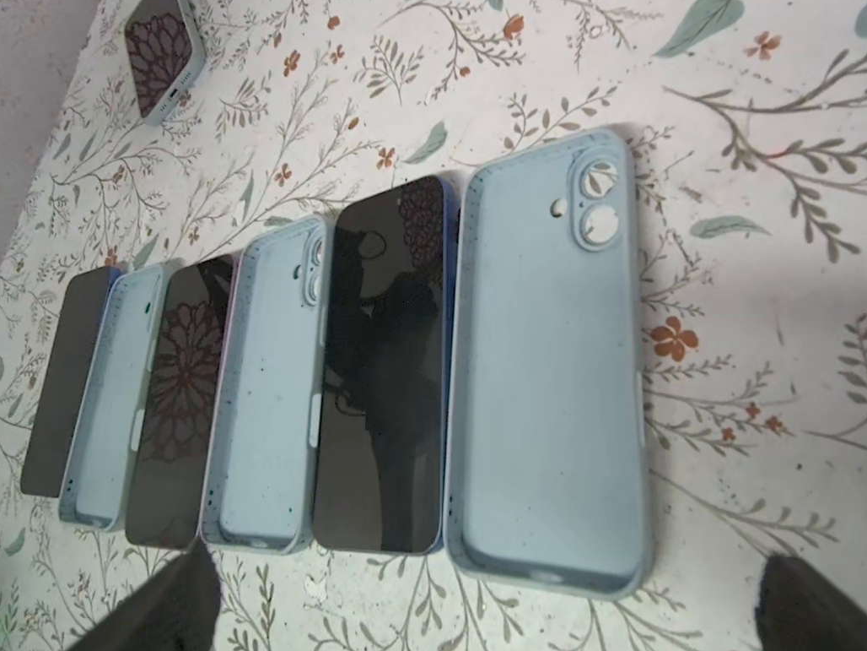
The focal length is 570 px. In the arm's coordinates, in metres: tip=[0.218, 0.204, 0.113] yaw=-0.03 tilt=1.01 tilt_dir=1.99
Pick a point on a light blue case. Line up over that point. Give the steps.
Light blue case: at (544, 440)
Where the gripper would land: (671, 557)
Error right in the picture: about -0.040 m
Error up in the picture: about 0.035 m
Picture right, in the arm's axes = (cos(yaw), sin(yaw)) = (cos(-0.03), sin(-0.03)) = (1.000, -0.030)
Picture up, in the arm's axes = (-sin(yaw), cos(yaw)) = (0.030, 1.000)
Move = error right * picture right + error up * picture up = -0.040 * (1.000, -0.030) + 0.035 * (0.030, 1.000) = (-0.039, 0.036) m
New position = tip + move = (0.218, 0.204) + (-0.039, 0.036) = (0.179, 0.240) m
Length of the move = sqrt((-0.039)^2 + 0.036^2) = 0.053 m
Lined up already (within 0.02 m)? 0.053 >= 0.02, so no
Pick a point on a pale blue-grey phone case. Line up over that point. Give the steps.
Pale blue-grey phone case: at (263, 436)
Where the gripper would land: (671, 557)
Error right in the picture: about -0.194 m
Error up in the picture: about 0.046 m
Picture right, in the arm's axes = (cos(yaw), sin(yaw)) = (cos(-0.03), sin(-0.03)) = (1.000, -0.030)
Picture up, in the arm's axes = (-sin(yaw), cos(yaw)) = (0.030, 1.000)
Move = error right * picture right + error up * picture up = -0.194 * (1.000, -0.030) + 0.046 * (0.030, 1.000) = (-0.193, 0.052) m
New position = tip + move = (0.218, 0.204) + (-0.193, 0.052) = (0.025, 0.256) m
Length of the move = sqrt((-0.193)^2 + 0.052^2) = 0.200 m
Lined up already (within 0.02 m)? 0.200 >= 0.02, so no
